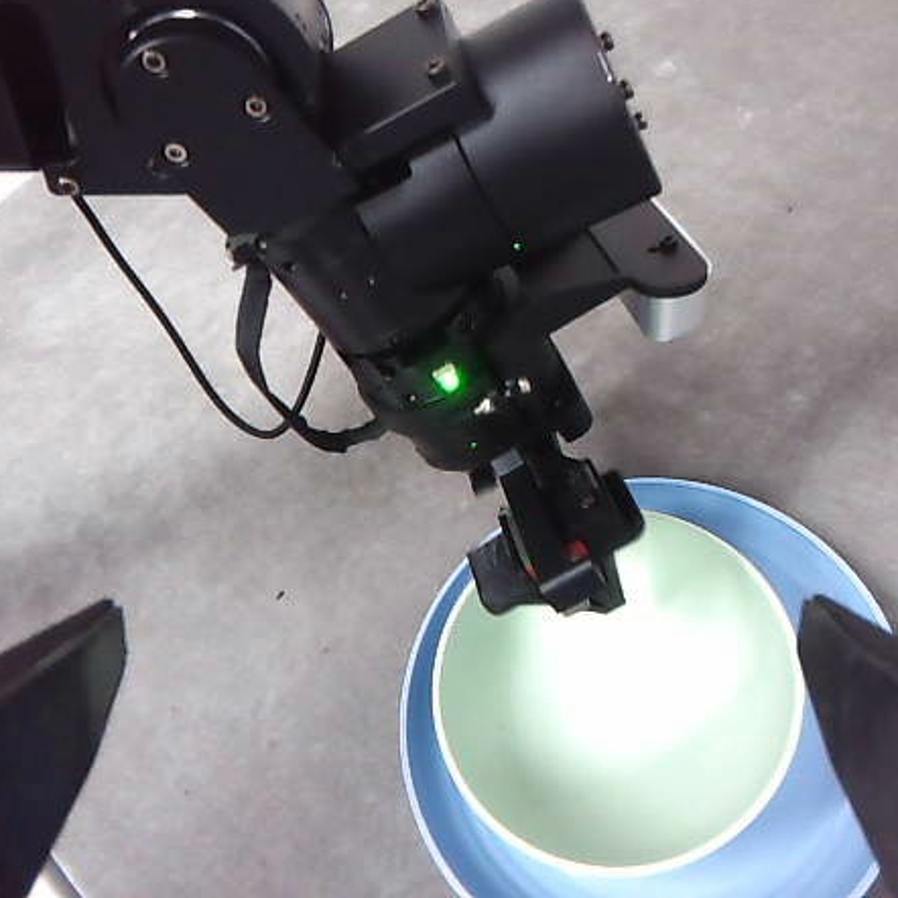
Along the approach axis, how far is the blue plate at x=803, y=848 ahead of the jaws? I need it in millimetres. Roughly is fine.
151
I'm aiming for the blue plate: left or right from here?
right
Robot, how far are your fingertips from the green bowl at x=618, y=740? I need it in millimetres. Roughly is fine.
286
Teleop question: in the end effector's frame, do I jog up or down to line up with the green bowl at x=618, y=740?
down
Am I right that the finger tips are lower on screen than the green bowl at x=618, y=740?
no
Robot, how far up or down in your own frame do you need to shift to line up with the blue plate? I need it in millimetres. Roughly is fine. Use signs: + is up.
-200
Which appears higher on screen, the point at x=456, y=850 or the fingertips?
the fingertips
